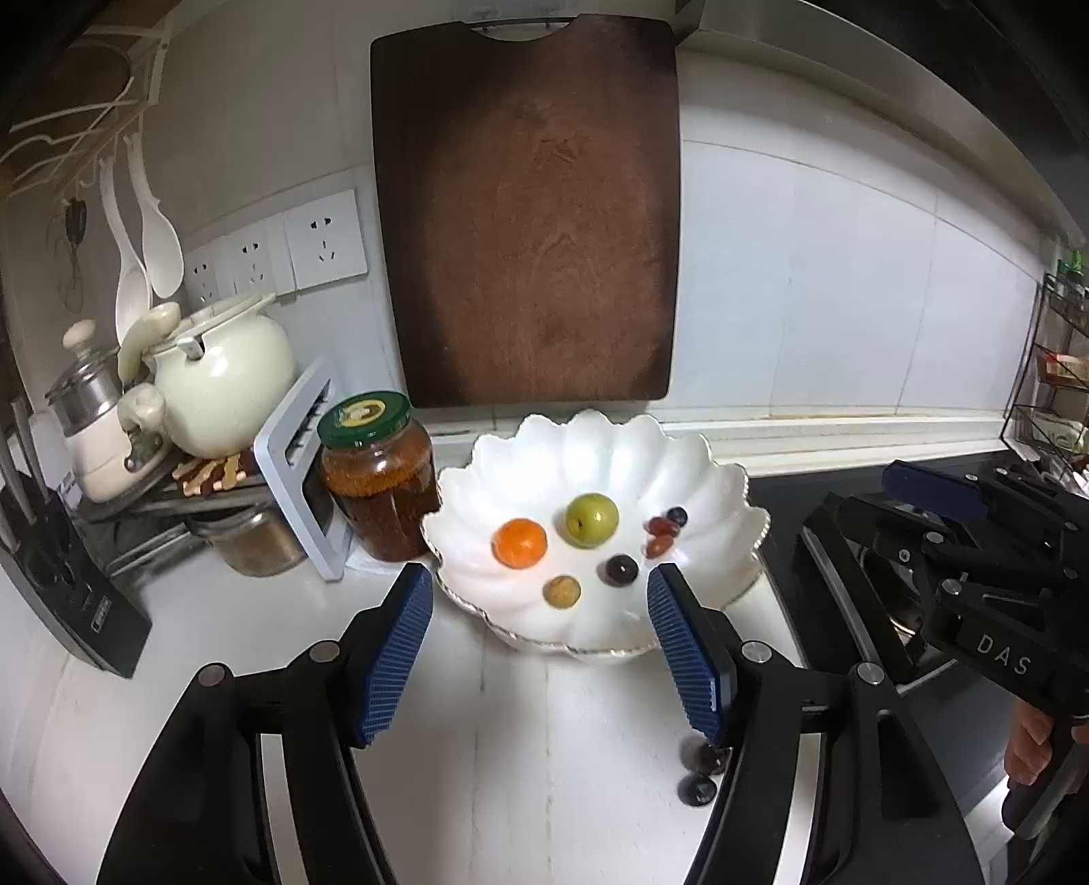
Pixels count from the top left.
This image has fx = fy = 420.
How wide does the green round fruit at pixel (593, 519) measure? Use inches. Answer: I'd say 1.9 in.
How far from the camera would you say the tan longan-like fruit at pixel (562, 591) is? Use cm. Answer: It's 31.9 cm away.
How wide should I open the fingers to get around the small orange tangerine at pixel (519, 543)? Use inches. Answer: Roughly 1.8 in.
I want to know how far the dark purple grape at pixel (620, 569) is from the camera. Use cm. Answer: Around 32.8 cm.
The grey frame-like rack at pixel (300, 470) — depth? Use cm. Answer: About 30.7 cm from the camera.
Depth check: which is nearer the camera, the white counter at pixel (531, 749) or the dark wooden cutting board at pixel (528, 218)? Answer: Closer: the white counter
